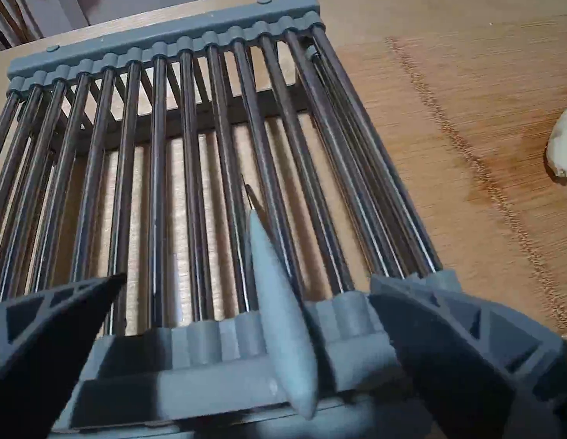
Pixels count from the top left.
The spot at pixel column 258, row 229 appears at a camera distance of 14.8 centimetres.
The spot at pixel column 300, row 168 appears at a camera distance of 16.5 centimetres.
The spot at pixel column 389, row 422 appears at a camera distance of 18.2 centimetres.
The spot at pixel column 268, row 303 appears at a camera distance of 10.5 centimetres.
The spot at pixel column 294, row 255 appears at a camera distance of 14.3 centimetres.
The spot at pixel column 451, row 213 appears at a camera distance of 22.1 centimetres.
